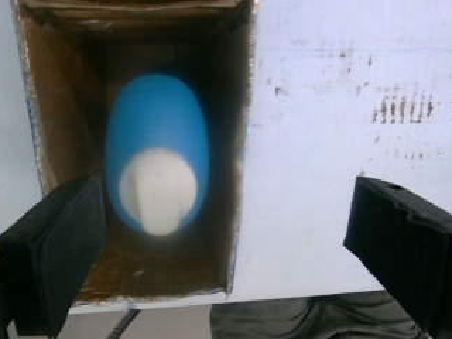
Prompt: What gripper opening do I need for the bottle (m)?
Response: around 0.052 metres

